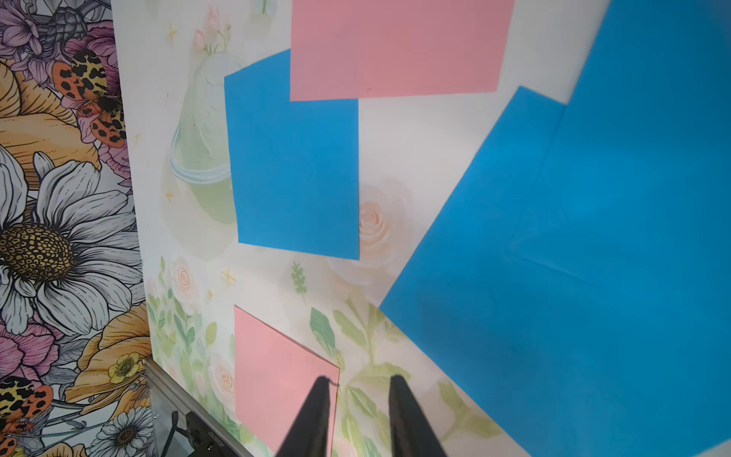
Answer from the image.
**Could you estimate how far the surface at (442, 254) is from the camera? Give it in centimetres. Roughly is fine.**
20 centimetres.

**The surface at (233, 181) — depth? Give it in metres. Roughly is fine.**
0.33 metres.

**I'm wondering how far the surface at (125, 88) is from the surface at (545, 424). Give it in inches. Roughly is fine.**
28 inches.

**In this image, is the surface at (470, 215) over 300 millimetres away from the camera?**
No.

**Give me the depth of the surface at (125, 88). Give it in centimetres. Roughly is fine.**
44 centimetres.

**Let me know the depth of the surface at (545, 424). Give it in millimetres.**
183 millimetres.

